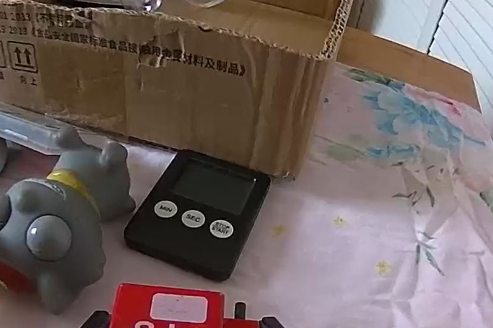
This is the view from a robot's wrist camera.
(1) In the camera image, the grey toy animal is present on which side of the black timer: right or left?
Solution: left
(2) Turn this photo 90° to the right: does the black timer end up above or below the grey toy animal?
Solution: below
